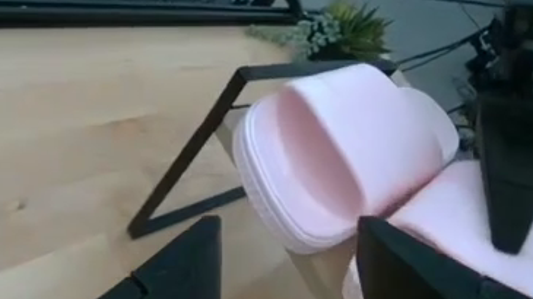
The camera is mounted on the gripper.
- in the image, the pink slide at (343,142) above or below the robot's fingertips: above
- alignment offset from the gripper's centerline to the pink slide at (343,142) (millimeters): right: 42 / down: 29
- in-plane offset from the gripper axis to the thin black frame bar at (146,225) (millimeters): left: 98 / down: 129
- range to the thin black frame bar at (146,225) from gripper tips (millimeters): 299
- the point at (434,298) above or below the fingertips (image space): below
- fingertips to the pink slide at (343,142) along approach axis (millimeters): 163
